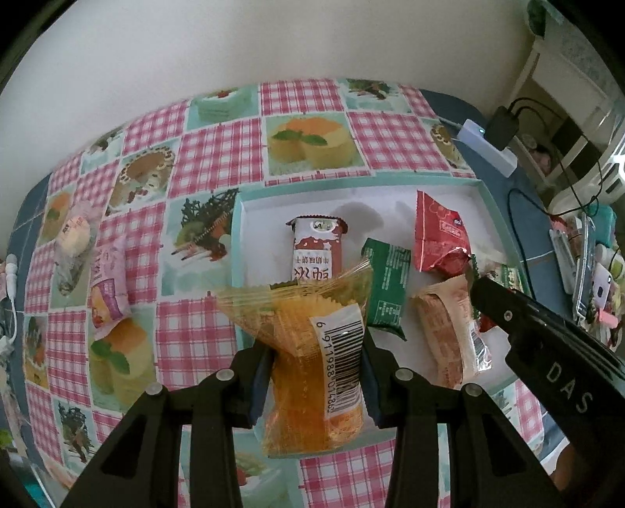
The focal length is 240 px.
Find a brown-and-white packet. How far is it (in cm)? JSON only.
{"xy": [316, 250], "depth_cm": 19.4}
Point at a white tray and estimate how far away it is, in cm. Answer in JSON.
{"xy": [390, 191], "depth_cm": 24.1}
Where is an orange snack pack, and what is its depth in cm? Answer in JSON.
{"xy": [312, 351], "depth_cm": 8.9}
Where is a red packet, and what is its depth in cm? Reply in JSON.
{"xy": [437, 234], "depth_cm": 17.7}
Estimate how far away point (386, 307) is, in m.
0.178
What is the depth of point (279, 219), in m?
0.232
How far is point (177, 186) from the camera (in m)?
0.251
